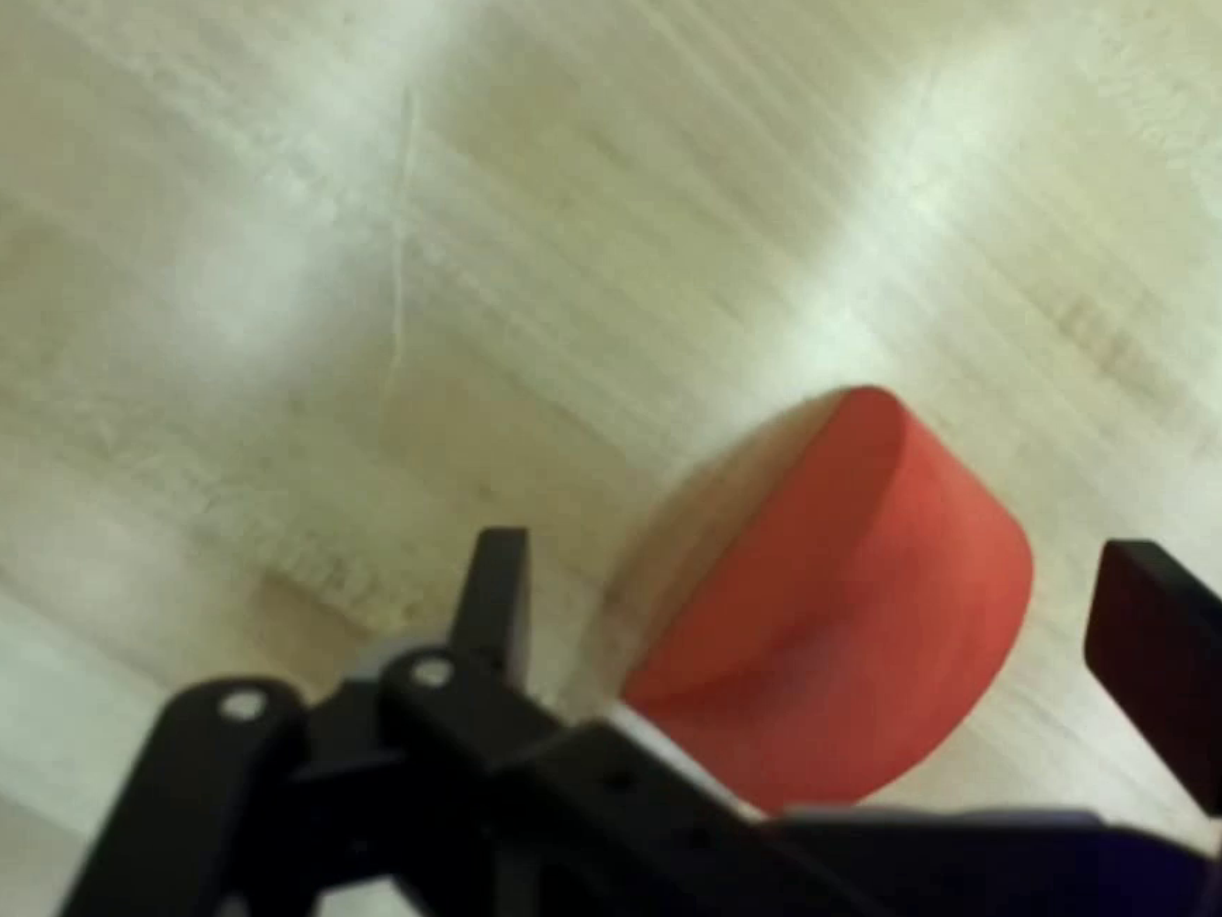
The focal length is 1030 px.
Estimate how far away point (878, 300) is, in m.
0.218
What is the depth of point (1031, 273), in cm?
22.9
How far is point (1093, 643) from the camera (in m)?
0.161
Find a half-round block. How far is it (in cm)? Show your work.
Pixel: (872, 613)
Endpoints: (737, 535), (966, 714)
Size in pixels = √((966 - 737)² + (714 - 535)²) = 291 px
Physical size ≈ 5.4 cm
Distance from the camera = focal length × physical size / size in pixels = 1030 × 5.4 / 291 = 19.1 cm
